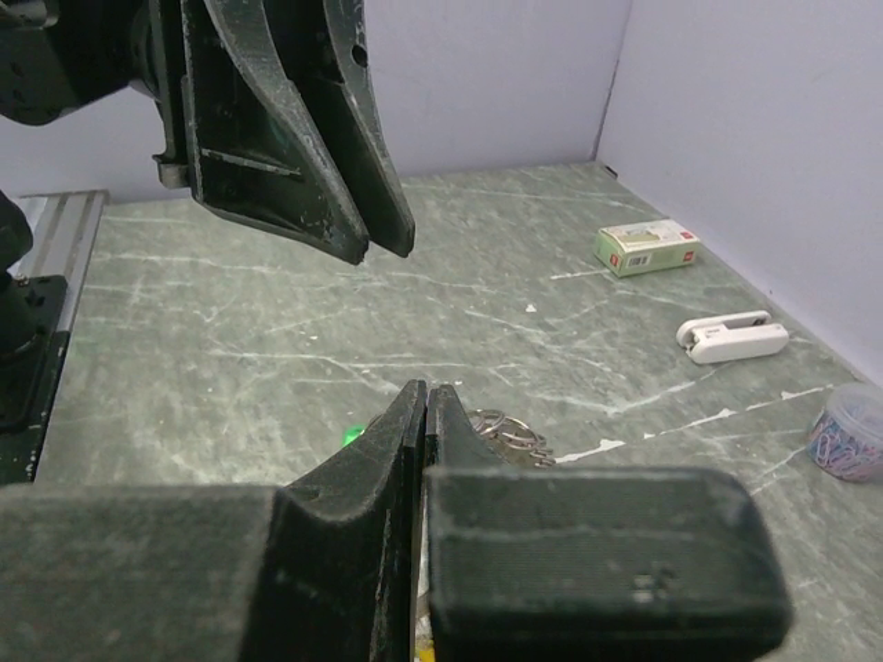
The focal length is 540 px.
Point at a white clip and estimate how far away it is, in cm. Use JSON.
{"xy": [742, 334], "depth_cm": 51.6}
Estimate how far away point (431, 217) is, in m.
0.702
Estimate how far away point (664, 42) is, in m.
0.722
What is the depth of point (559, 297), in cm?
58.8
